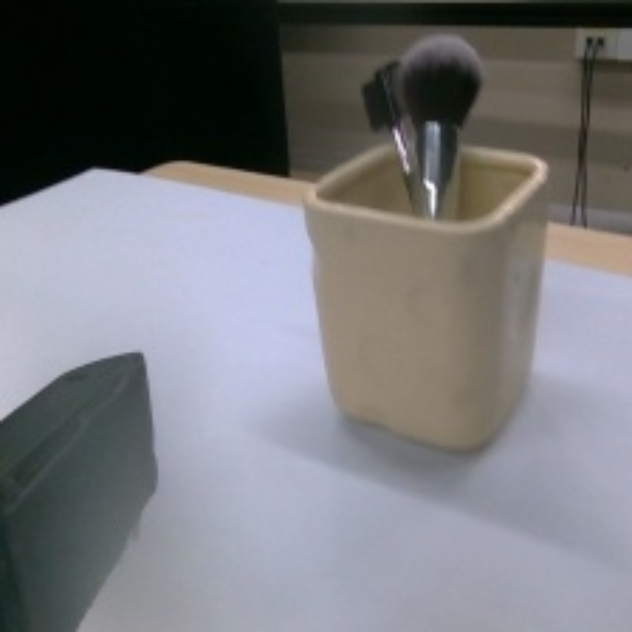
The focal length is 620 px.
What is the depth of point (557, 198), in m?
1.504
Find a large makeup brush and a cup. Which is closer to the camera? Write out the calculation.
Large makeup brush: pixel (441, 63), depth ≈ 24.8 cm
Cup: pixel (427, 283), depth ≈ 21.7 cm
Depths: 21.7 < 24.8
Answer: cup
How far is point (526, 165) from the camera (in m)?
0.253
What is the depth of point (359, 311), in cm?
24.1
